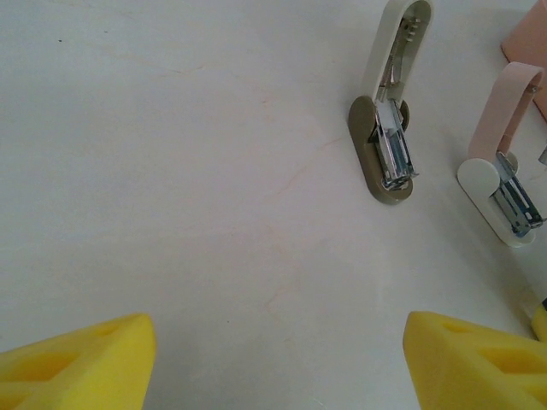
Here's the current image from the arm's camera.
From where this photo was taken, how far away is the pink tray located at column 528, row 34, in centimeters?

28.2

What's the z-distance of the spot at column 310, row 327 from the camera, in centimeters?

15.9

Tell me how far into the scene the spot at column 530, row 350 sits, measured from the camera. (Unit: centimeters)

6.8

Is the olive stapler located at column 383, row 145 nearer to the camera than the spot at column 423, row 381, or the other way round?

spot at column 423, row 381

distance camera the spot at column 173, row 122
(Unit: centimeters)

17.9

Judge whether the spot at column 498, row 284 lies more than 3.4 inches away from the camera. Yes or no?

yes

